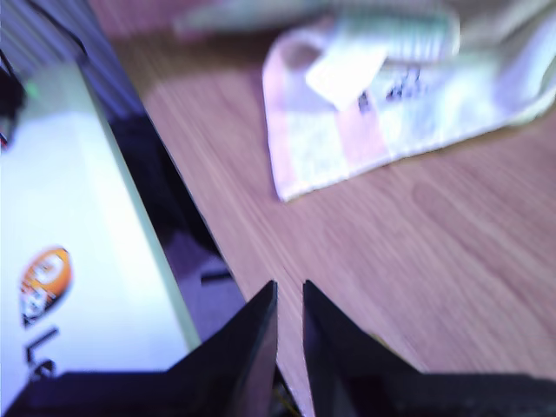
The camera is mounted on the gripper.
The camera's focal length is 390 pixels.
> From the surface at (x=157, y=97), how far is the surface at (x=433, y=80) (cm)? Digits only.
21.3
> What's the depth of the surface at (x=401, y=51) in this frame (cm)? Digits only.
24.0
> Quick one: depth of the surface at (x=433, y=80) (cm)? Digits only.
22.1
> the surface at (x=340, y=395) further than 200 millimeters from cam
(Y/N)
N
